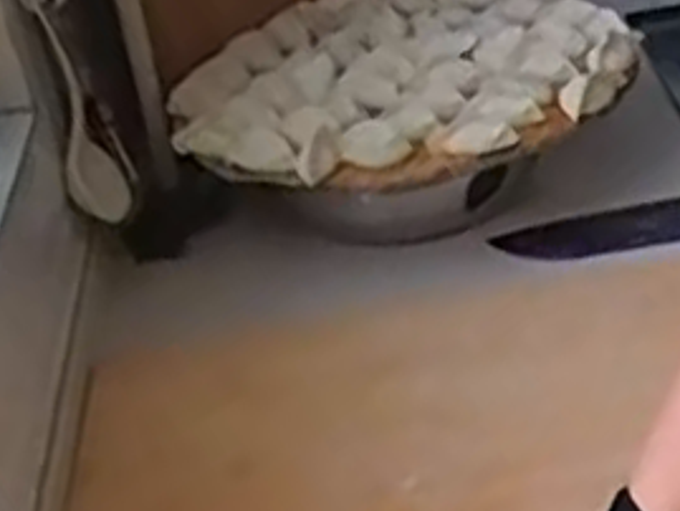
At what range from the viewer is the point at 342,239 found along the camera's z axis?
1217mm

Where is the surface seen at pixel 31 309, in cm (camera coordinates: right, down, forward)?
(-24.3, 4.3, 117.1)

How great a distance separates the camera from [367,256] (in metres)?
1.189

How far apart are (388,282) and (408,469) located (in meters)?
0.262

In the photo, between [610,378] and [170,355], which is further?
[170,355]

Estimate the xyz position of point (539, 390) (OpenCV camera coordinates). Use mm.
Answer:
(137, 93, 976)

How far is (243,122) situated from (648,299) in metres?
0.341

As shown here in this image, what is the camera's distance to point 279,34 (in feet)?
4.251

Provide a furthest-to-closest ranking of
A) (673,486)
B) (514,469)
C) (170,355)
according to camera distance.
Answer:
(170,355), (514,469), (673,486)

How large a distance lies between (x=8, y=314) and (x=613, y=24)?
543mm

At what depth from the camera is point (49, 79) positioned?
3.724 feet

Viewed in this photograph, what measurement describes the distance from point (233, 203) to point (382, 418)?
40.7 centimetres

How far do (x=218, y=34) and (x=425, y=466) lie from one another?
0.630 m

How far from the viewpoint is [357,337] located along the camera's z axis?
107.9cm

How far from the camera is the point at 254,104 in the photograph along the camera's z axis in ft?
3.820

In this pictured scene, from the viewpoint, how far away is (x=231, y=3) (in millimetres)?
1417

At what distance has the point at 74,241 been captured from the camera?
120.8 centimetres

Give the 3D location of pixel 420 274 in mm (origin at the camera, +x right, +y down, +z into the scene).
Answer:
(66, 15, 1155)

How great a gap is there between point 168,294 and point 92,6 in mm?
239

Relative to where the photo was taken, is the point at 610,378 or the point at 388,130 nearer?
the point at 610,378

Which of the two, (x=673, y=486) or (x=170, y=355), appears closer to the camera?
(x=673, y=486)

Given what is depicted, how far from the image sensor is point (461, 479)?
0.897m

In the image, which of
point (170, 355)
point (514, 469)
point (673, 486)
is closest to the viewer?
point (673, 486)
